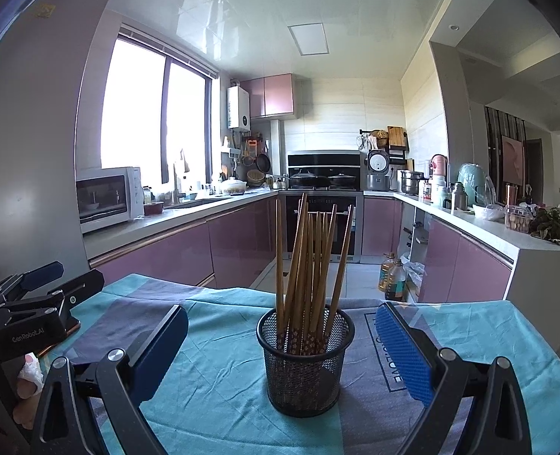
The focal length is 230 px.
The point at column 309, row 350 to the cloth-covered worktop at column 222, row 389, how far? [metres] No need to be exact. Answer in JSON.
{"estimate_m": 0.1}

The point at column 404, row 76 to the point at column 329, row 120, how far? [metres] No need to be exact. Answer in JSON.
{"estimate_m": 1.2}

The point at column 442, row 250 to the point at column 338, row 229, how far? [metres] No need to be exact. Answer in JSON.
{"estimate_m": 1.5}

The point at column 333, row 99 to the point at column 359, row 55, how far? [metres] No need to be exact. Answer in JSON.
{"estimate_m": 0.8}

